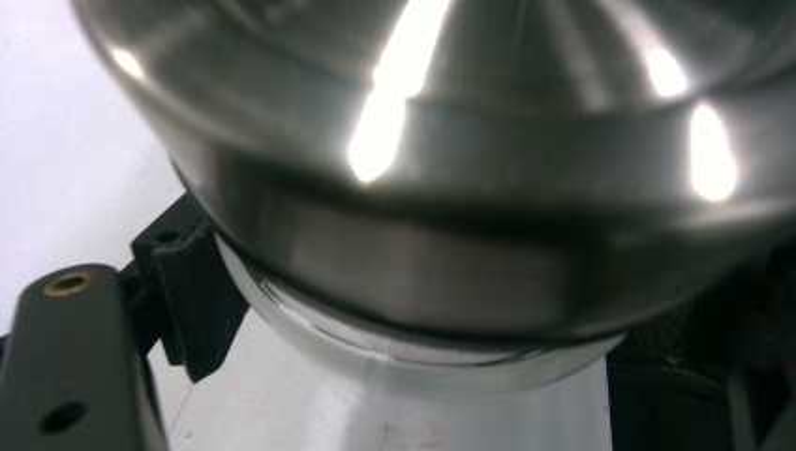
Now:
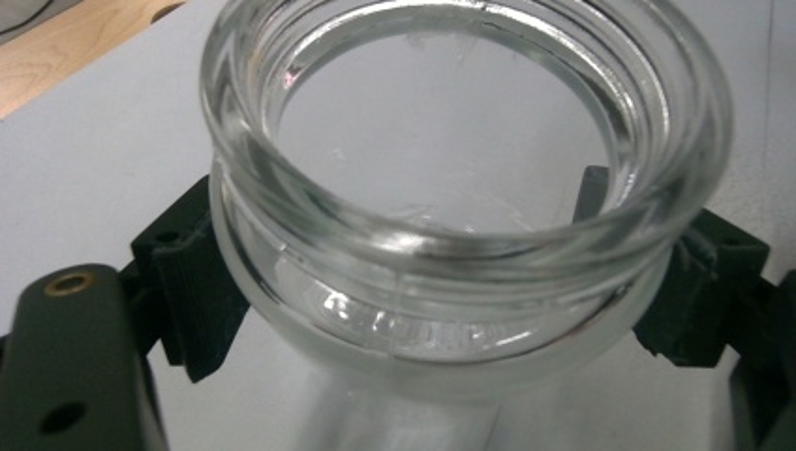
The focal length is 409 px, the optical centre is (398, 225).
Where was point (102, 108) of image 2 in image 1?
out of view
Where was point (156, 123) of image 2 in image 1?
out of view
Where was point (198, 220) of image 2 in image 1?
on the gripper
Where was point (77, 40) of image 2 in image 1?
out of view
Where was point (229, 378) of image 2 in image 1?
out of view
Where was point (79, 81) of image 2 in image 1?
out of view
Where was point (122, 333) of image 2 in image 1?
on the gripper
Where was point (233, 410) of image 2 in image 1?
out of view
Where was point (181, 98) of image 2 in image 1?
out of view
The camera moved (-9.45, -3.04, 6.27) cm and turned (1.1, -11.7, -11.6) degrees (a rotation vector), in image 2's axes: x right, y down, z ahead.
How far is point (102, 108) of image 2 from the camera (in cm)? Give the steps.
Match in image 1: out of view, so can't triangulate
Depth by eye ≈ 23.5 cm
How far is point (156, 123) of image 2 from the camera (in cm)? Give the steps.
Match in image 1: out of view, so can't triangulate
Depth by eye ≈ 23.0 cm
